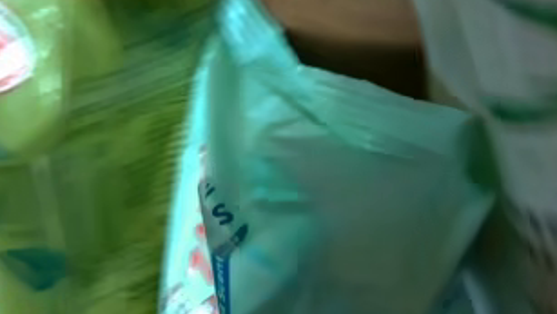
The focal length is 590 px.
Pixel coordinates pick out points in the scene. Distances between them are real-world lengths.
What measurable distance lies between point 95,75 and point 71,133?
1.2cm

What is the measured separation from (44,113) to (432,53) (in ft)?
0.241

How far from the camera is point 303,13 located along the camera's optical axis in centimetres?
12.0

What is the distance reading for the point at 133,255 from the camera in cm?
13.3

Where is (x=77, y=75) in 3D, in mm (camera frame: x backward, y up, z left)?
(-109, 15, 37)

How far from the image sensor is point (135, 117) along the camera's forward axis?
12.2cm

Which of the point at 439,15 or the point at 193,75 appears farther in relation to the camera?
the point at 193,75

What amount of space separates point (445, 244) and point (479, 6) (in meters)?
0.043

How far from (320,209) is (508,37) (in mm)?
44

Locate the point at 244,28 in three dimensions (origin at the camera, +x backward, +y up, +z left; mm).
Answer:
(-125, 27, 7)

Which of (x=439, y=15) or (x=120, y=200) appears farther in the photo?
(x=120, y=200)

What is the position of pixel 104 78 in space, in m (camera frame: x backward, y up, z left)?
(-0.113, 0.015, 0.033)

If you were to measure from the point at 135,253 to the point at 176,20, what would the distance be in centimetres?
5.2

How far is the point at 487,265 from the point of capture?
0.117 metres

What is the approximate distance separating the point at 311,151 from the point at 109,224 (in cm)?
4.8

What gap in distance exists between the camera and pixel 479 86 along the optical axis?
10.6 centimetres

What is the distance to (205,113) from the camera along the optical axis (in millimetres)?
125

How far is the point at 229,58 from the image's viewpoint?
128mm

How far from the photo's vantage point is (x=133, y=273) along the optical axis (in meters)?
0.134

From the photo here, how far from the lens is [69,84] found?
0.109m

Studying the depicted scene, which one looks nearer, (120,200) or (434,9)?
(434,9)
